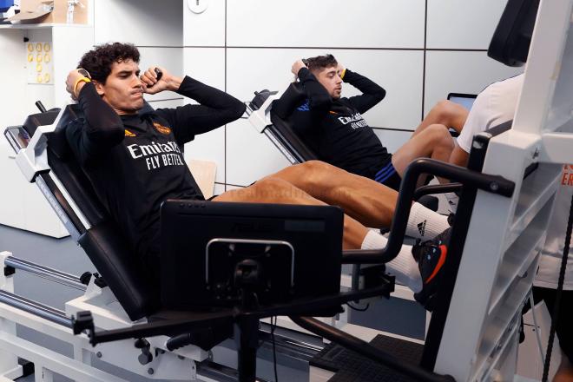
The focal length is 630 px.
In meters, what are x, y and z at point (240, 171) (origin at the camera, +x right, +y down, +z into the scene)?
(-0.35, -0.15, 4.75)

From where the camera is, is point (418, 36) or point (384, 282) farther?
point (418, 36)

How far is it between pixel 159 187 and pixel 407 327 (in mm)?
1676

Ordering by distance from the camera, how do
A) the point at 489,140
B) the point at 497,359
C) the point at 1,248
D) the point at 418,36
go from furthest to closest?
the point at 1,248 > the point at 418,36 > the point at 497,359 > the point at 489,140

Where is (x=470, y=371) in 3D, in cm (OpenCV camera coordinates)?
(38, 37, 130)

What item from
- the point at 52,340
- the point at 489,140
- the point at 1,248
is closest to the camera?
the point at 489,140

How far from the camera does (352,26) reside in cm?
412

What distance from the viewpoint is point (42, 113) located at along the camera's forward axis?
263 cm

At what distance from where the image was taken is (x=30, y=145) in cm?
231

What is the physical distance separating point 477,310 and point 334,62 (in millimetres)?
2688

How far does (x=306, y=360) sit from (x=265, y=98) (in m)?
1.50

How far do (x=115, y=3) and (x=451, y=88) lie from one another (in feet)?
9.32

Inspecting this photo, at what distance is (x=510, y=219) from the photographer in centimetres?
122

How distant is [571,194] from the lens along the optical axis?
1802 mm

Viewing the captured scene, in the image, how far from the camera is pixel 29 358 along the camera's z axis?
8.69 feet

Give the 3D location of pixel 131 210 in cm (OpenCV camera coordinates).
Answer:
(-58, 7, 233)

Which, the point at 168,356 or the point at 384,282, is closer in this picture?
the point at 384,282

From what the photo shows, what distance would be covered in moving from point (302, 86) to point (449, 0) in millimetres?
1058

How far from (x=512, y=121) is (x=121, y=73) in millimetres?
1815

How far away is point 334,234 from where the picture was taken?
4.65ft

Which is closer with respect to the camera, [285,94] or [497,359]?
[497,359]

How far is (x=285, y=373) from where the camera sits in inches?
115

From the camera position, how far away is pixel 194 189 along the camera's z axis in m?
2.59
